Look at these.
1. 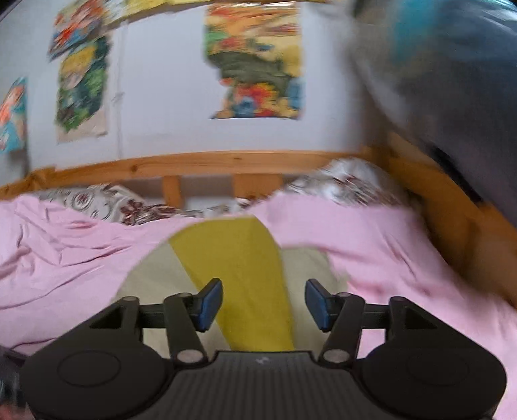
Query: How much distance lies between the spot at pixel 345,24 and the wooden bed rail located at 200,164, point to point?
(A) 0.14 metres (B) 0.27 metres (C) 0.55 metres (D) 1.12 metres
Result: C
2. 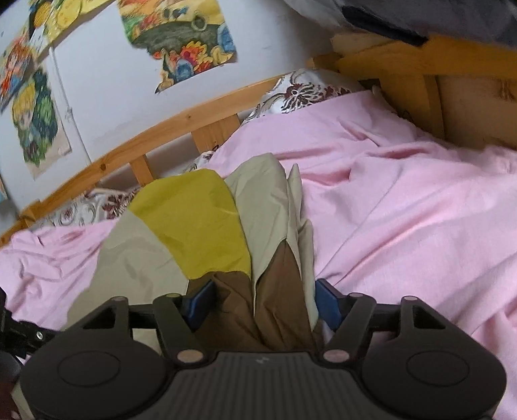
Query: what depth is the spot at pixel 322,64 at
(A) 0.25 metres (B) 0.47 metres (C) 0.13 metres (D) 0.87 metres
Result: B
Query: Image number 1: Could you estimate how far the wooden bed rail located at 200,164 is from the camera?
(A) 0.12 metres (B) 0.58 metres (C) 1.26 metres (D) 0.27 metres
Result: B
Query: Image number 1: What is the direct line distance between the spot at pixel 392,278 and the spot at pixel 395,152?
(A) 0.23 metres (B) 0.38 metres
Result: B
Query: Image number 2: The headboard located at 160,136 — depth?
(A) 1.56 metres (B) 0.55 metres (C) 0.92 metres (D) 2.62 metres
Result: B
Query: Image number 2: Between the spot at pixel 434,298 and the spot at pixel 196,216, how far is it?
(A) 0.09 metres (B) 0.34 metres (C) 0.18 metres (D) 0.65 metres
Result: C
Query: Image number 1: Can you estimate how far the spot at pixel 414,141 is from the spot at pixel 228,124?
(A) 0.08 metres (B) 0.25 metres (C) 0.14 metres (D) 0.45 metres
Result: D
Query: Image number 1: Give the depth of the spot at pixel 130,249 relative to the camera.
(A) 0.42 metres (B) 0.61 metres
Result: A
